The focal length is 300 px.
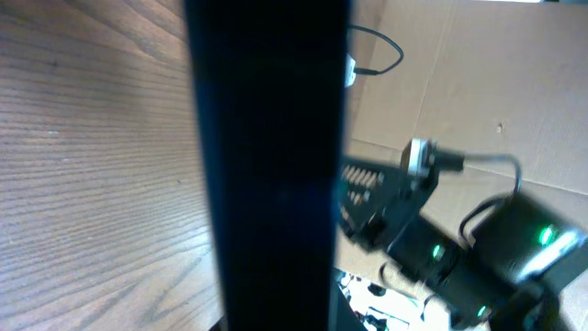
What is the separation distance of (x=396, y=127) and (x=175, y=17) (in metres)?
0.738

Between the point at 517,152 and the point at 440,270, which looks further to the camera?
the point at 517,152

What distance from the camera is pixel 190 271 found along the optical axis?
1.036 feet

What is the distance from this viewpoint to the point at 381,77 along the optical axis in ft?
2.783

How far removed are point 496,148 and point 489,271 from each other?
62.2cm

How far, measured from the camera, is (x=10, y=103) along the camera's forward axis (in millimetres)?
138

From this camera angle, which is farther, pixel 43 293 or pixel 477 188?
pixel 477 188

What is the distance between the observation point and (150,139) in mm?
220

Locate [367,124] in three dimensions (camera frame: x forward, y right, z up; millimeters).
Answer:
(880, 208, 123)

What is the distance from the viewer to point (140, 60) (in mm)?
193

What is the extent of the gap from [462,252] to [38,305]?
31.5 centimetres

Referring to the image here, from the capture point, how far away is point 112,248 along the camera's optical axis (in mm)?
214

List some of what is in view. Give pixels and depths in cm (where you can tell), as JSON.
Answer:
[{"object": "cardboard wall", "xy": [514, 84], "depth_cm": 72.1}, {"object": "phone", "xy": [267, 185]}]

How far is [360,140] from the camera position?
2.928 ft

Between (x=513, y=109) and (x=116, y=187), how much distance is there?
2.810 ft

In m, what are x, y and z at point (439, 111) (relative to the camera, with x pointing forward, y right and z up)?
(0.797, 0.385, 0.146)

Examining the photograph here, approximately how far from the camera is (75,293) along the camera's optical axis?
0.646 ft

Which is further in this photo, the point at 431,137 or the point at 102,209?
the point at 431,137
